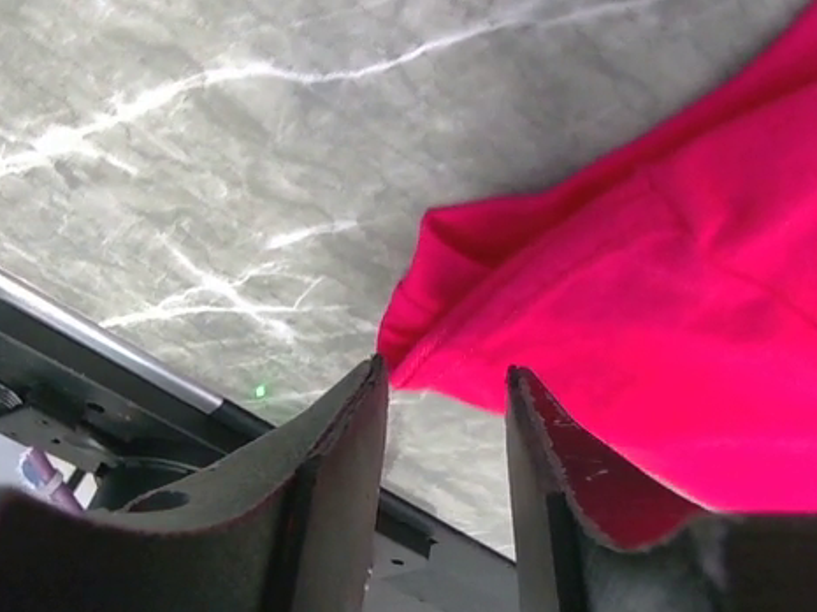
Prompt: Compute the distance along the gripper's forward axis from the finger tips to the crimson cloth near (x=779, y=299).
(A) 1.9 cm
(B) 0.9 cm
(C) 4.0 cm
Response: (A) 1.9 cm

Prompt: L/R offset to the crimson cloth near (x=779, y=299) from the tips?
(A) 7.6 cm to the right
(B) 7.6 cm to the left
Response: (A) 7.6 cm to the right

